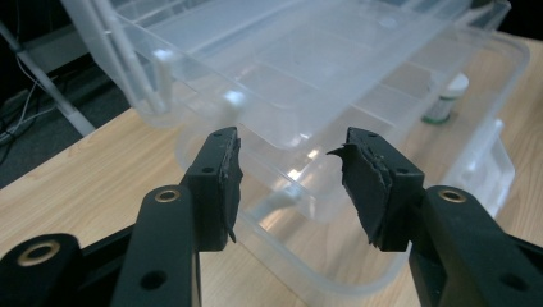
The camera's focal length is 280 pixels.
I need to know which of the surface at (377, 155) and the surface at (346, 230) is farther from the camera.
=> The surface at (346, 230) is further.
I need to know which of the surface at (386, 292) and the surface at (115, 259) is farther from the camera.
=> The surface at (386, 292) is further.
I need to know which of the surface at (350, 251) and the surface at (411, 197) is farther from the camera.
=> The surface at (350, 251) is further.
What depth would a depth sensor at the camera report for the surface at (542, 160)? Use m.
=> It's about 0.306 m away.
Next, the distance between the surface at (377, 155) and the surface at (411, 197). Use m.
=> Around 0.017 m, point to point.
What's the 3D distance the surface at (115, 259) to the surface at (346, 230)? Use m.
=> Around 0.237 m.
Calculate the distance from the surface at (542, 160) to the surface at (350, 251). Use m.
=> Somewhere around 0.246 m.
